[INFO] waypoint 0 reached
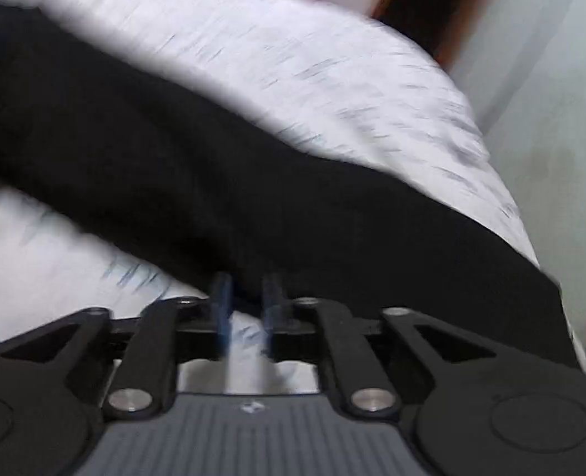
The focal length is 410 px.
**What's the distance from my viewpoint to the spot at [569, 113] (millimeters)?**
676

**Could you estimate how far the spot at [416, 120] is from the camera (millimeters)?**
385

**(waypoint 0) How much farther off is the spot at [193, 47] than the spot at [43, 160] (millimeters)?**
178

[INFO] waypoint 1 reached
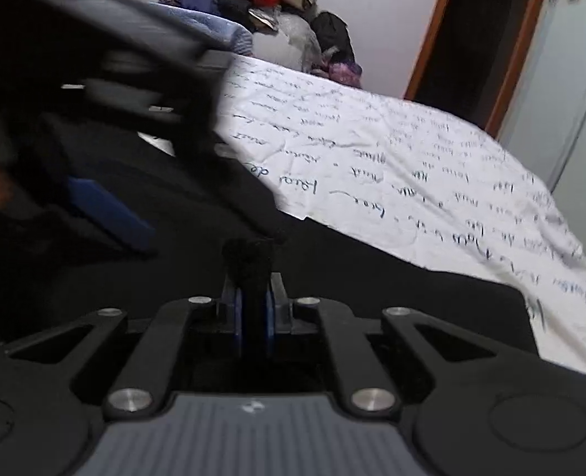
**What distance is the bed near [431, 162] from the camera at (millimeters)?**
525

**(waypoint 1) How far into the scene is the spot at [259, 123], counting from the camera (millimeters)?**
480

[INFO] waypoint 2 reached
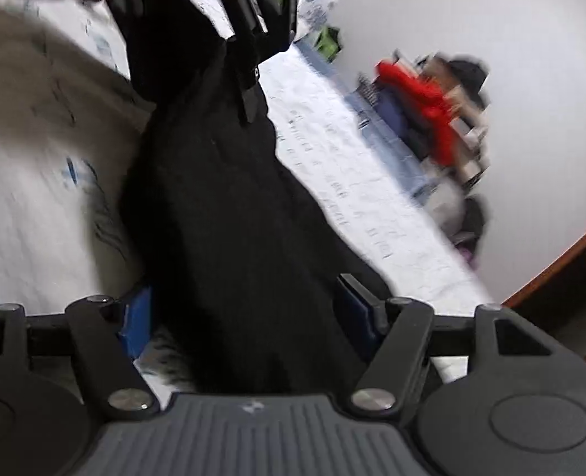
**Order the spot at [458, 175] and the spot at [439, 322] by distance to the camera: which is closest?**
spot at [439, 322]

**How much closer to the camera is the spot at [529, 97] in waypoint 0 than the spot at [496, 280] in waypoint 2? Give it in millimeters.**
1653

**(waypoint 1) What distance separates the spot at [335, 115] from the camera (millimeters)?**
608

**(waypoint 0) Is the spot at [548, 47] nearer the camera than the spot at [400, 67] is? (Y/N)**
N.

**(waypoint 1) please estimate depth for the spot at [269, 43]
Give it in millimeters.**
2166

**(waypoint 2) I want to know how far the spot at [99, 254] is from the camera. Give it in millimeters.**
158

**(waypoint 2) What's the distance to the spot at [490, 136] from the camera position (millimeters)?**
2481

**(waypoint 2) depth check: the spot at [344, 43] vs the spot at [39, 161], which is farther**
spot at [344, 43]

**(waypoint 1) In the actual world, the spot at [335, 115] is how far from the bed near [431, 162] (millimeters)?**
171

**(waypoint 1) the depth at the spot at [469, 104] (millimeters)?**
3102

